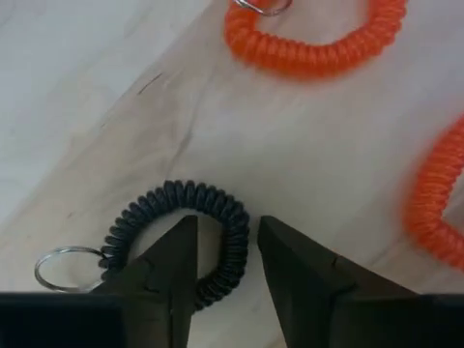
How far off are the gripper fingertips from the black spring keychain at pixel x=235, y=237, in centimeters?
1.2 cm

